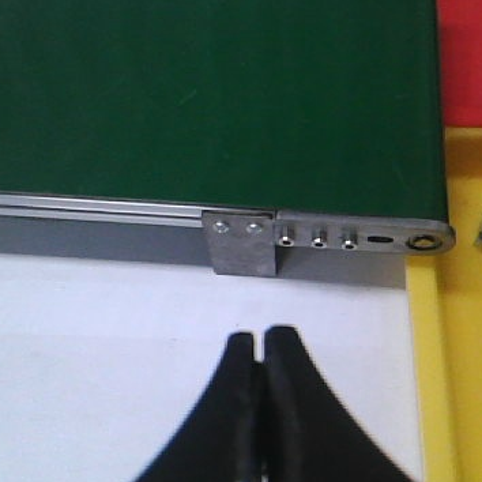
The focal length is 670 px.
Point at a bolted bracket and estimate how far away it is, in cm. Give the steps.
Location: (241, 248)
Opposite edges: (207, 243), (272, 243)
Apparent size = 272 - 207 = 65 px
True size ~ 3.3 cm
Distance from the camera = focal length * true size / apparent size = 670 * 3.3 / 65 = 34.0 cm
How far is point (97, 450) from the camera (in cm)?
32.5
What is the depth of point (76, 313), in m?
0.358
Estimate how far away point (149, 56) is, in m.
0.350
